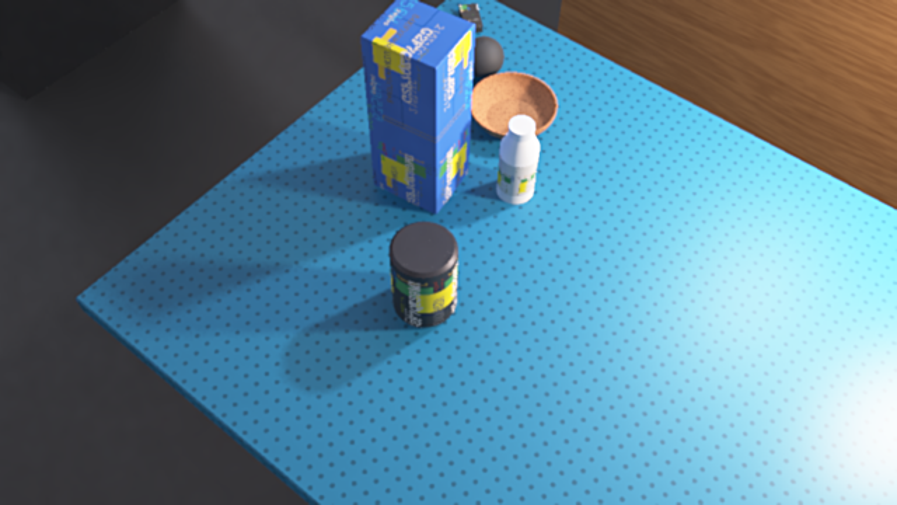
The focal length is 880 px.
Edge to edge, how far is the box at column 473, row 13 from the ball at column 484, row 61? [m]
0.056 m
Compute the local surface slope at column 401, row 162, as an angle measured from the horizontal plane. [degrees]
90 degrees
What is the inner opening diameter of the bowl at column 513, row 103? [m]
0.113 m
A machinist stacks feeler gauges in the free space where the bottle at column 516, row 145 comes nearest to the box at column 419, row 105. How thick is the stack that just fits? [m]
0.041 m
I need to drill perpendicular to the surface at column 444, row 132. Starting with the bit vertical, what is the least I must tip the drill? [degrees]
90 degrees
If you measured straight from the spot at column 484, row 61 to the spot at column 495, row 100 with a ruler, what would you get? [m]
0.055 m
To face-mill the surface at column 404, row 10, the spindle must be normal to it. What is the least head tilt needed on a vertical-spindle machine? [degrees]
0 degrees
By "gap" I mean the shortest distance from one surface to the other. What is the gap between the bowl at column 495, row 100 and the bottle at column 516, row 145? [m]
0.039 m
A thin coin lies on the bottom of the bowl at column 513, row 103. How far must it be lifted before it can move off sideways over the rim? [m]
0.027 m
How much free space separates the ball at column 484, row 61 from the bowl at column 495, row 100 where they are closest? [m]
0.013 m
